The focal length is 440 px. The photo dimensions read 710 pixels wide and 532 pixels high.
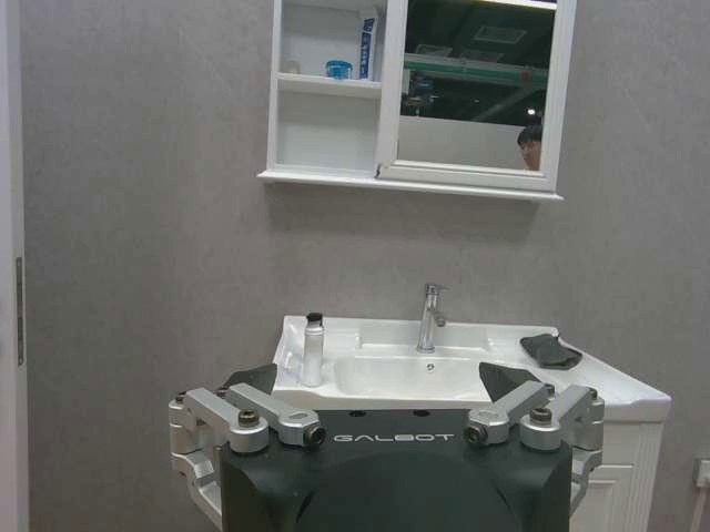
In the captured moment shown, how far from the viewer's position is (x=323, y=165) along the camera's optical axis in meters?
1.189

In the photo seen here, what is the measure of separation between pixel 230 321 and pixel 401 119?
0.719 meters

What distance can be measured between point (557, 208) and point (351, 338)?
0.699 m

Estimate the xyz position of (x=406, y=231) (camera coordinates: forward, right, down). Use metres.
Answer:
(1.231, 0.141, -0.113)

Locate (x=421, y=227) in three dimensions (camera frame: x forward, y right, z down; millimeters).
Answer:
(1233, 182, -122)

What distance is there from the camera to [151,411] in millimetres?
1260

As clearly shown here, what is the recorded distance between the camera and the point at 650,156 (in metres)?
1.251

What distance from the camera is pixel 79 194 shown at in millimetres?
1166

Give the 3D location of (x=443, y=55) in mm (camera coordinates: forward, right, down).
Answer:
(1093, 218, -541)

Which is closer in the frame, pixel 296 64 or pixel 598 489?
pixel 598 489

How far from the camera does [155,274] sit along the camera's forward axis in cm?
120.4

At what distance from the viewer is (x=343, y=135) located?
118.1cm

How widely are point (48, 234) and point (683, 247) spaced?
1819 millimetres

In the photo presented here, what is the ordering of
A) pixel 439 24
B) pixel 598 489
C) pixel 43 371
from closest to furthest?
pixel 598 489, pixel 439 24, pixel 43 371

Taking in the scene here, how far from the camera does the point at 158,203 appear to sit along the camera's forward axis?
1179mm

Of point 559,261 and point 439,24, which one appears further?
point 559,261

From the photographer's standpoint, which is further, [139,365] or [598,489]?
[139,365]

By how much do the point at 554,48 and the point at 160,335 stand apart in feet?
4.257

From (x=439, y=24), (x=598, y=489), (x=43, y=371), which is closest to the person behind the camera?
(x=598, y=489)

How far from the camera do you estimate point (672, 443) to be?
1383 mm

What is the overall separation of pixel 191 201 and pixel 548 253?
40.21 inches

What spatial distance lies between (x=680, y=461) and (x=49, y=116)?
2.128m

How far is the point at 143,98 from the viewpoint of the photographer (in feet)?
3.746
